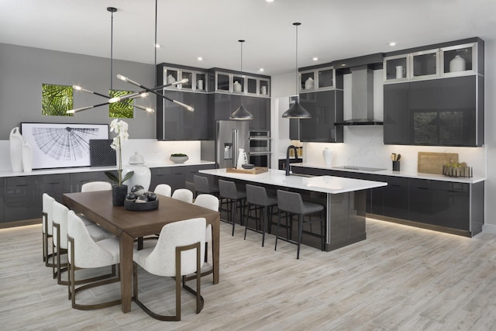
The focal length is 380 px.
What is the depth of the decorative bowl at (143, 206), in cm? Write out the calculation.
Edge pixels: (124, 205), (158, 205)
True size: about 35.7 cm
Size in pixels = 158 - 124 = 34 px
Depth = focal length * true size / size in pixels = 380 * 35.7 / 34 = 399.0 cm
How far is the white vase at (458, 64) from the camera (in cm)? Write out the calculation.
Edge pixels: (457, 55), (457, 71)
True size: about 27.3 cm
Size in pixels = 71 - 55 = 16 px
Depth = focal length * true size / size in pixels = 380 * 27.3 / 16 = 648.4 cm
